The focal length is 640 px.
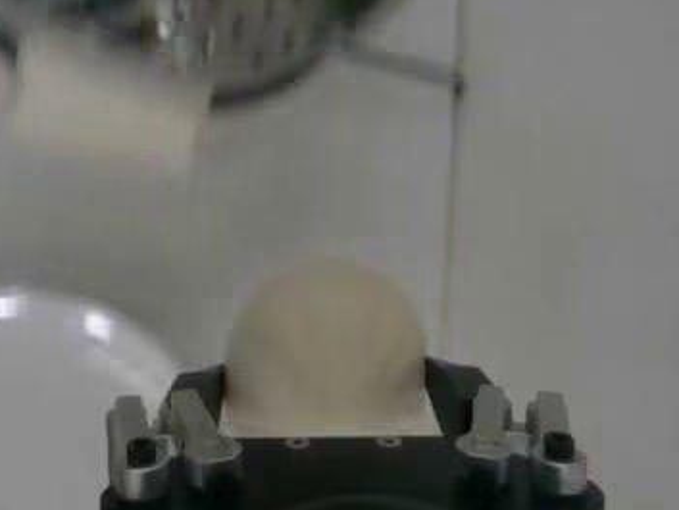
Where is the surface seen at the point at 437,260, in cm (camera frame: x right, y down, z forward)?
(9.0, 0.5, 59.7)

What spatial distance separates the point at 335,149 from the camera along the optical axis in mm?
553

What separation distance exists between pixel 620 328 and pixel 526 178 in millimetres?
150

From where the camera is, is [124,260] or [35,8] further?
[124,260]

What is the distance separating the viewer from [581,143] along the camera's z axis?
0.485 metres

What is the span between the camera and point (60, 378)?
0.431 metres

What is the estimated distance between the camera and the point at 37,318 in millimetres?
419

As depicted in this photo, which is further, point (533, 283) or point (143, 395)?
point (533, 283)

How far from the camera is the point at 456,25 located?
62.2 cm

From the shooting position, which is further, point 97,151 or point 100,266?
point 100,266

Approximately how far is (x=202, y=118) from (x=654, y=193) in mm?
306

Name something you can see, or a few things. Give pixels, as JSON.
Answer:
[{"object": "baozi", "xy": [320, 339]}]

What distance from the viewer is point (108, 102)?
275 mm

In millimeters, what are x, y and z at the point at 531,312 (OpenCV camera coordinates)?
(148, 44, 503)

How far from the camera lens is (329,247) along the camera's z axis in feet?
1.792

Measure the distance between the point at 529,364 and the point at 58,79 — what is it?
38.7 centimetres

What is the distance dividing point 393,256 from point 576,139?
0.181 meters

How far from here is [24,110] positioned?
0.261 metres
